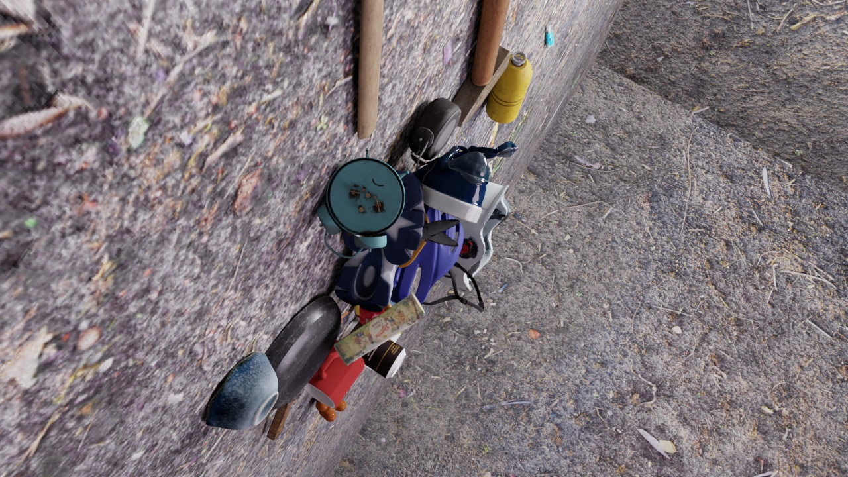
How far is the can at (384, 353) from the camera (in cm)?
125.3
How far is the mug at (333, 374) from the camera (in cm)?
113.0
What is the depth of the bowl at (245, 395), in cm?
77.4
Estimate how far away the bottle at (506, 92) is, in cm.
118.9
